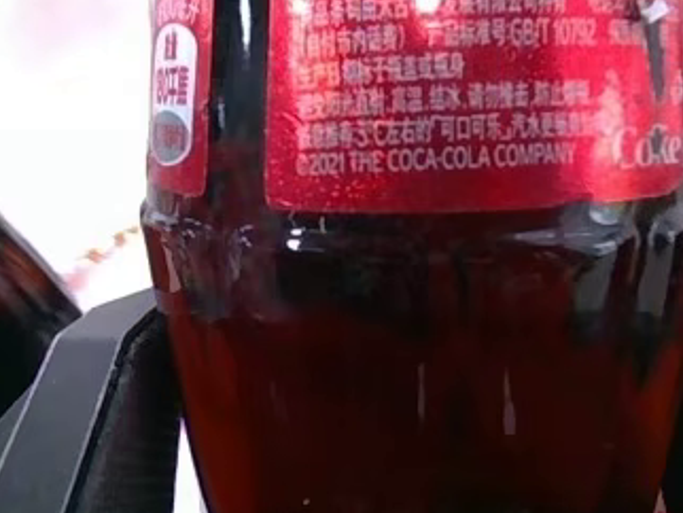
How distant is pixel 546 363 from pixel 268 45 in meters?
0.032

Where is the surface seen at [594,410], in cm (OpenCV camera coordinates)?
(2.0, 1.2, 6.9)

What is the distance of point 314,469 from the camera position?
0.070 meters

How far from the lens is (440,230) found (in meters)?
0.062

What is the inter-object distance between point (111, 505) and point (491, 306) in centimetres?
3.4

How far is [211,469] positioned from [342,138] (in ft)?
0.115

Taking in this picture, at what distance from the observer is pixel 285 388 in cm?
6.8

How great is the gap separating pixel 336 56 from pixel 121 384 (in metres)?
0.033

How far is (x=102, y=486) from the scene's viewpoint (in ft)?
0.211

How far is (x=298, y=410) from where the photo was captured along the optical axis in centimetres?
6.9

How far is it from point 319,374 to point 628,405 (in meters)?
0.026

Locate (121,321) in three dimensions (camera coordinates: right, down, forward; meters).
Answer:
(-0.021, 0.006, 0.079)

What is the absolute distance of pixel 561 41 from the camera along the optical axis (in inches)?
2.44

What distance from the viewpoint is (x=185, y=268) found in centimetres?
7.1

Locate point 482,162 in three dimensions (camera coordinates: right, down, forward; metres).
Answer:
(0.010, -0.007, 0.061)

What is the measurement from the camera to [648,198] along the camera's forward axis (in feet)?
0.215

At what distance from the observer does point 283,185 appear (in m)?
0.063
